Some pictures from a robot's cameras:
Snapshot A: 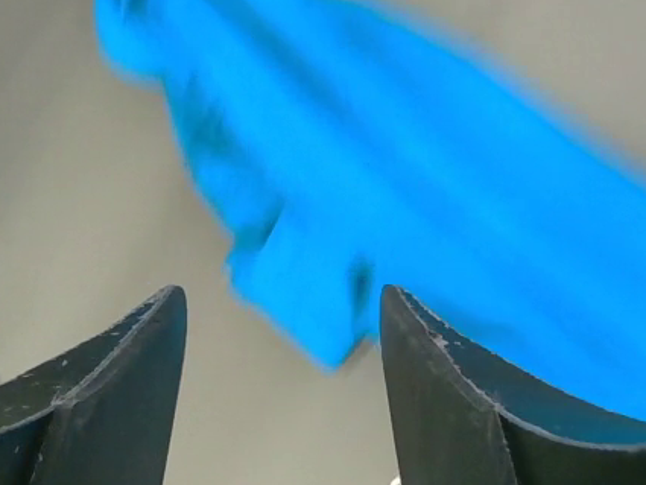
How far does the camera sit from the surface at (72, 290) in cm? about 34.8 centimetres
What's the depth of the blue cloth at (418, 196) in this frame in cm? about 31.0 centimetres
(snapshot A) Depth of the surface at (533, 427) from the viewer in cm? about 6.8 centimetres
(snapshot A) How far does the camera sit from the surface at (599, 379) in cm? about 28.5 centimetres
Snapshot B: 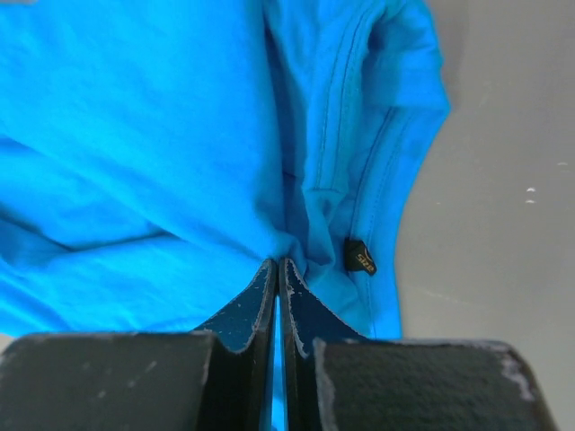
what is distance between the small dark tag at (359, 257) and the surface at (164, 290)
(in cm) about 11.1 centimetres
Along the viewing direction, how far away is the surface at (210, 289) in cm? about 19.3 centimetres
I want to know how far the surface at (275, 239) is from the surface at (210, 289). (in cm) about 5.6 centimetres
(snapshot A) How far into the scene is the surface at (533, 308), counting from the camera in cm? about 29.4 centimetres
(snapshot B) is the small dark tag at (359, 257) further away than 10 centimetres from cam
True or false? true
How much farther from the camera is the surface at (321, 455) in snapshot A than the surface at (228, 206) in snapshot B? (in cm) 14.5 centimetres
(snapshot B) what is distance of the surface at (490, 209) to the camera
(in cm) about 16.1 centimetres
